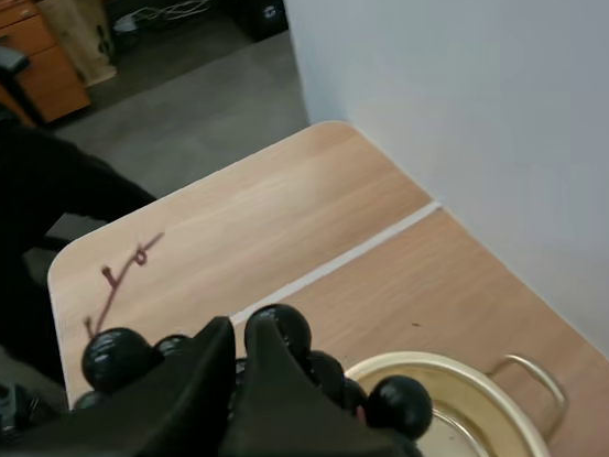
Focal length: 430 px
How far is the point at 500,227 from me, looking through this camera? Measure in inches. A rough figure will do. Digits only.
17
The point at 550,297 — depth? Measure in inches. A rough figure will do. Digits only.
16
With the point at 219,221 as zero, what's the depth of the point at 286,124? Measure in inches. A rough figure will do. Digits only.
47
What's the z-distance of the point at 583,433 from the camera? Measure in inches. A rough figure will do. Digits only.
14
